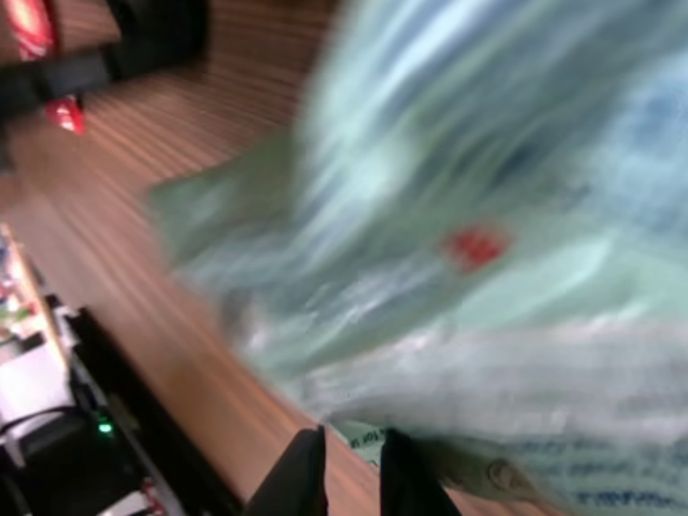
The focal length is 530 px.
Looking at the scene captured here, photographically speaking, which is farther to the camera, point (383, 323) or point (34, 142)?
point (34, 142)

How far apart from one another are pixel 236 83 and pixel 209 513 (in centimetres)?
26.6

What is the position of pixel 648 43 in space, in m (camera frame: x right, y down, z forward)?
(0.035, -0.025, 0.060)

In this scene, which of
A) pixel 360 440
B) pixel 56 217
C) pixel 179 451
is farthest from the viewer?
pixel 56 217

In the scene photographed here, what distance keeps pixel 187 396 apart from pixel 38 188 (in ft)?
0.709

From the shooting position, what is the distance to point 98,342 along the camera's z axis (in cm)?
44.0

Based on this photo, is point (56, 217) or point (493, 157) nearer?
point (493, 157)

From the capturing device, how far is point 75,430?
364mm

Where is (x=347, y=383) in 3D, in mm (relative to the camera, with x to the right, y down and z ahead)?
(1, 24, 99)

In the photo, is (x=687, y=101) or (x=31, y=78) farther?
(x=31, y=78)

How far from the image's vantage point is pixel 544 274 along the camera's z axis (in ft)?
0.248

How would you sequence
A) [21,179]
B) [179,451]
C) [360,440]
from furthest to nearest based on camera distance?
[21,179] → [179,451] → [360,440]

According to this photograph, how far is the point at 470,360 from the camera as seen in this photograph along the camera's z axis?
8.3 centimetres

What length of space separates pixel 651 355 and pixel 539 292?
16mm

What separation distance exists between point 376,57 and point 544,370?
59 millimetres

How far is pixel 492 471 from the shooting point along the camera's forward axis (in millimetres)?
90

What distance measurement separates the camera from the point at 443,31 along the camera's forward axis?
0.080 meters

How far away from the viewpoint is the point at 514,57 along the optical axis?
2.89 inches

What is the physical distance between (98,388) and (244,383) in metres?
0.228

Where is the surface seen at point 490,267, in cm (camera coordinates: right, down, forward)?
(2.3, 0.2, 8.2)

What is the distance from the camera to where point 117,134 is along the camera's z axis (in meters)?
0.217

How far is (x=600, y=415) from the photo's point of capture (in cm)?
7.5

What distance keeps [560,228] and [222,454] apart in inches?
10.65
